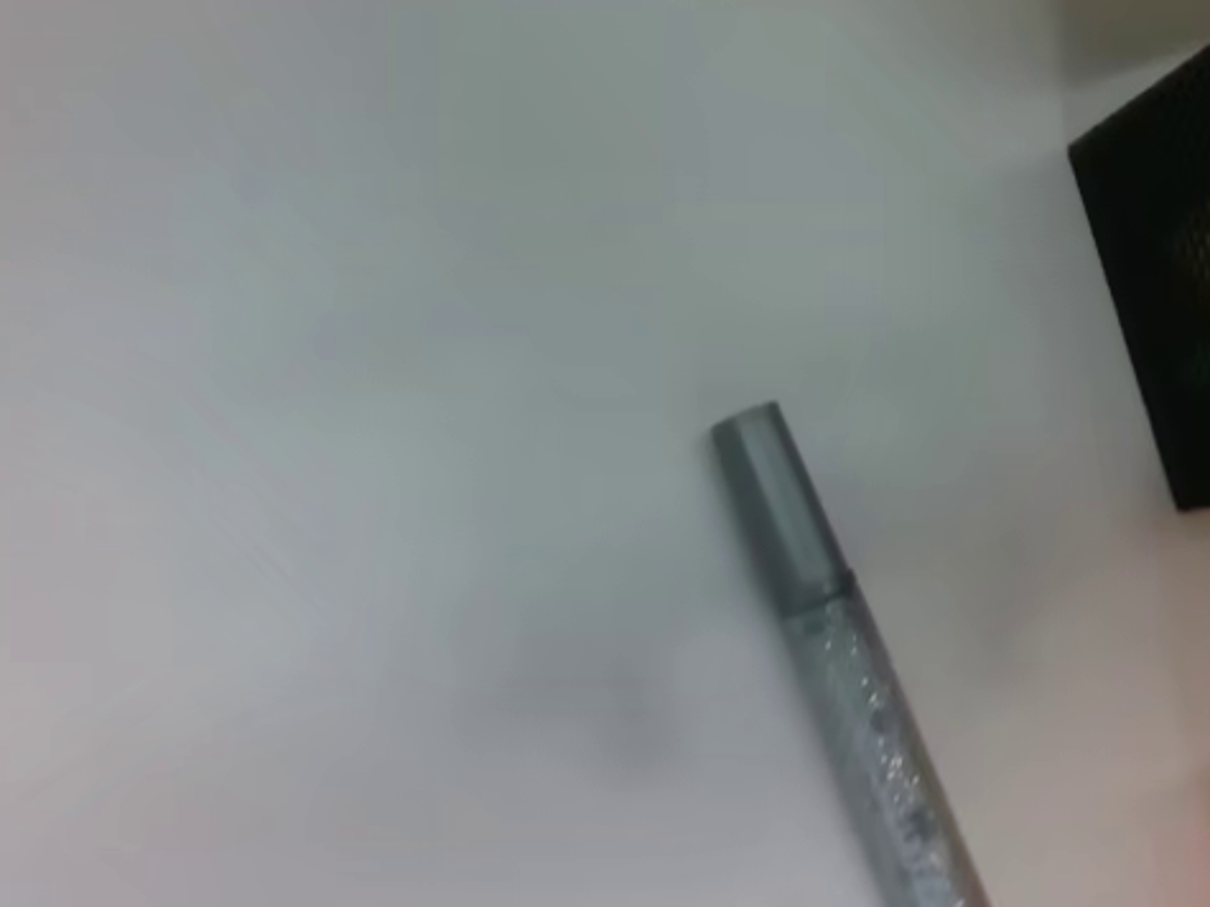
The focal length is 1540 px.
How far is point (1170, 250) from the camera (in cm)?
26.7
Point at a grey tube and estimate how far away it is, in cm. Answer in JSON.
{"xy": [831, 640], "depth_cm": 24.7}
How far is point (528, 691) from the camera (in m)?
0.24
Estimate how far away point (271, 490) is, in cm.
24.0
